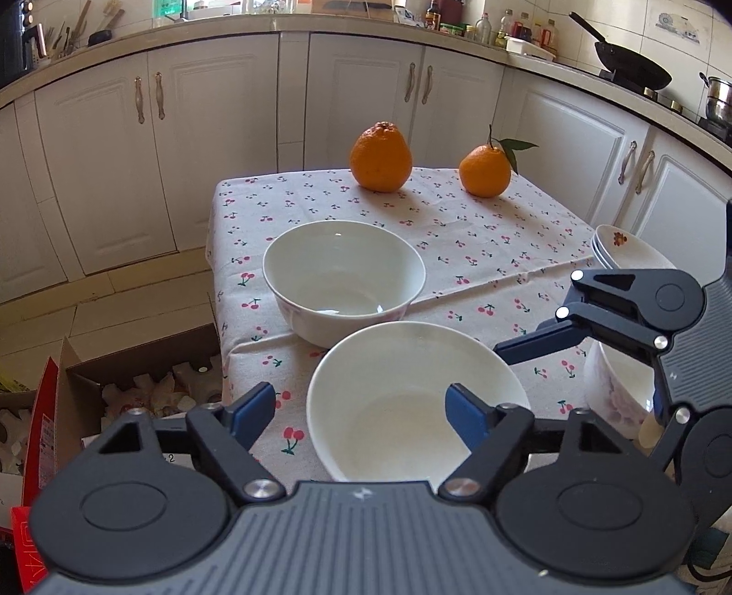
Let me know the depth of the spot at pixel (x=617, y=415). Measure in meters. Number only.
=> 0.177
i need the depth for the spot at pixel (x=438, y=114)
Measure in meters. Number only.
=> 1.058
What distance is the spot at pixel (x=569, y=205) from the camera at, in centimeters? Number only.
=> 94.7
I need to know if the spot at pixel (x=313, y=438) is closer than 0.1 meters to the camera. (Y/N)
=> N
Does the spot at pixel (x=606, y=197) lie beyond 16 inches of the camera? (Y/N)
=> Y
